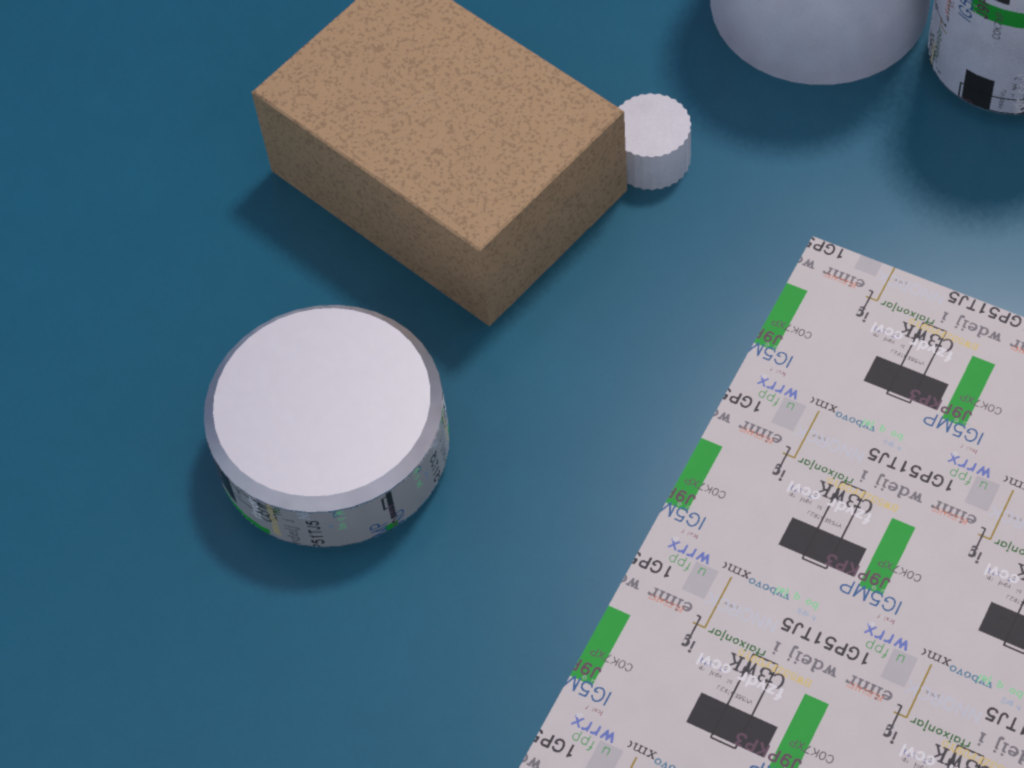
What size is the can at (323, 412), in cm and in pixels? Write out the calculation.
True size ≈ 8.8 cm
Opposite edges: (288, 312), (369, 538)
Size in pixels = √((369 - 288)² + (538 - 312)²) = 240 px
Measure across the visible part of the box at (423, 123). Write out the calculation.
True size ≈ 12.6 cm
Opposite edges: (309, 42), (580, 235)
Size in pixels = √((580 - 309)² + (235 - 42)²) = 333 px
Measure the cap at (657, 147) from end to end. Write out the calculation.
True size ≈ 3.6 cm
Opposite edges: (652, 94), (662, 187)
Size in pixels = √((662 - 652)² + (187 - 94)²) = 94 px
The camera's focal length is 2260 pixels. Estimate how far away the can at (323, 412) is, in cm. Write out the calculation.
Depth = focal length · true size / size in pixels = 2260 · 8.8 / 240 = 82.9 cm
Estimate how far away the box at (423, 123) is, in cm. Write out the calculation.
Depth = focal length · true size / size in pixels = 2260 · 12.6 / 333 = 85.5 cm
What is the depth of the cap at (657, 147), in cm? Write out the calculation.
Depth = focal length · true size / size in pixels = 2260 · 3.6 / 94 = 86.6 cm
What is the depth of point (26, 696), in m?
0.784
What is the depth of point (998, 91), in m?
0.870
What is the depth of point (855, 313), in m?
0.843
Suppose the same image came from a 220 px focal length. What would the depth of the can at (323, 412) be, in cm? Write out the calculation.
Depth = focal length · true size / size in pixels = 220 · 8.8 / 240 = 8.1 cm
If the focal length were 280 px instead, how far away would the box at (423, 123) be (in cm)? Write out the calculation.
Depth = focal length · true size / size in pixels = 280 · 12.6 / 333 = 10.6 cm
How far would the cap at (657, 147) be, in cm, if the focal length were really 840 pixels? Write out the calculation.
Depth = focal length · true size / size in pixels = 840 · 3.6 / 94 = 32.2 cm
